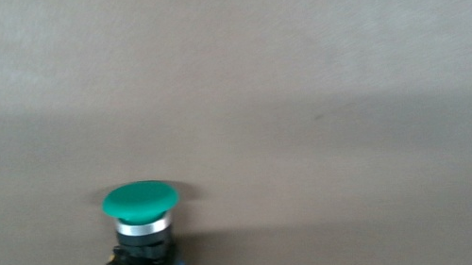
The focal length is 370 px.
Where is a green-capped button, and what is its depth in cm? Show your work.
Position in the image: (139, 203)
Opposite edges: (103, 203), (176, 203)
Apparent size = 176 - 103 = 73 px
Real size ≈ 3.7 cm
Distance = focal length × real size / apparent size = 370 × 3.7 / 73 = 18.8 cm
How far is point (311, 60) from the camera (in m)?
0.19
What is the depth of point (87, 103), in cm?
19.7
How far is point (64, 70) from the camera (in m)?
0.19
